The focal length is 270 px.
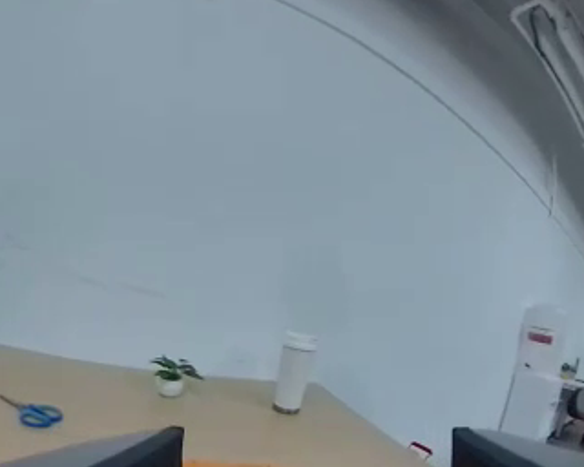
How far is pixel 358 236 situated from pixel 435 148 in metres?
0.644

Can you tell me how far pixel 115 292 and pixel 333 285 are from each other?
0.665m

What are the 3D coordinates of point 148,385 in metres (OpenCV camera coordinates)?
(-0.353, 0.345, 0.557)

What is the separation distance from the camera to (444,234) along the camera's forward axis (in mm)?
1177

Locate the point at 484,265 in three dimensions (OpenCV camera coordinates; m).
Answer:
(1.039, 0.131, 1.293)

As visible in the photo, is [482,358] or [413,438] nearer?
[413,438]

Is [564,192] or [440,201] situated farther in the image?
[564,192]

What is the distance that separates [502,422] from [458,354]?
911mm

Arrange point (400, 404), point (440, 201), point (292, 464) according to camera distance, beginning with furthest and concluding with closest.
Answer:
point (440, 201), point (400, 404), point (292, 464)

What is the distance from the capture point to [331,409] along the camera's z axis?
24.42 inches

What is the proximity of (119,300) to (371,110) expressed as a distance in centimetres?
110.3

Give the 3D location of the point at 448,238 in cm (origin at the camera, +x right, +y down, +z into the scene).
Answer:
(72.3, -0.3, 118.4)

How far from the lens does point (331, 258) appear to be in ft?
3.056

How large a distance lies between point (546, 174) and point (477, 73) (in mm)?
1095

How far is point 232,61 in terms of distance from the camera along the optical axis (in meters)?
0.888

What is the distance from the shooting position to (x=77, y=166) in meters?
0.678

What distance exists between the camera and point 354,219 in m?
0.989

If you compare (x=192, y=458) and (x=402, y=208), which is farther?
(x=402, y=208)

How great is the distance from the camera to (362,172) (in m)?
1.028

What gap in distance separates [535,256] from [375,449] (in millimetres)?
1997

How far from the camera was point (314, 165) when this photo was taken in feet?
3.127

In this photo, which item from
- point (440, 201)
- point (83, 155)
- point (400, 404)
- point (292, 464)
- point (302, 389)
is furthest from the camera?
point (440, 201)

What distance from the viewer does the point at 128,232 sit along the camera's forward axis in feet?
2.325
